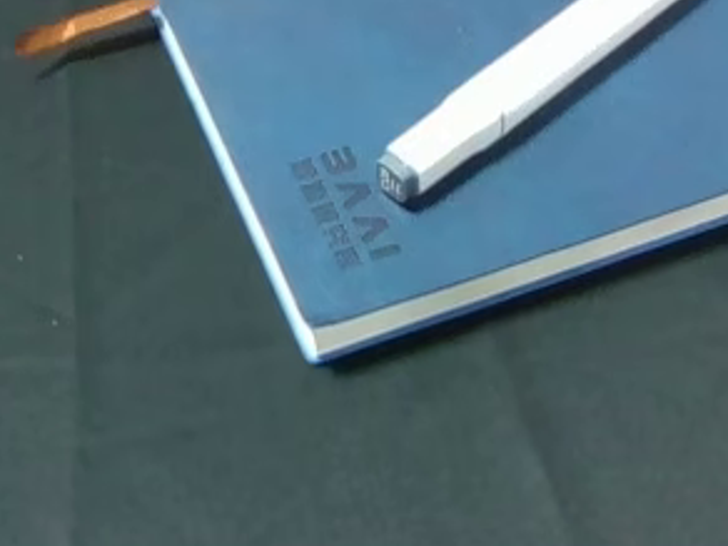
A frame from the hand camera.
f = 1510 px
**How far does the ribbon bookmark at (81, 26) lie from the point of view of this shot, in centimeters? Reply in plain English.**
The ribbon bookmark at (81, 26) sits 46.1 cm from the camera.

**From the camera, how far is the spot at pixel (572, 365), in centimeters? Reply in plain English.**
The depth of the spot at pixel (572, 365) is 40.0 cm.

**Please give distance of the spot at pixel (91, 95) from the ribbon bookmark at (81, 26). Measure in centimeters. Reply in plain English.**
As the crow flies, the spot at pixel (91, 95) to the ribbon bookmark at (81, 26) is 2.1 cm.

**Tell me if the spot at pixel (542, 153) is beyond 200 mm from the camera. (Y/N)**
Y

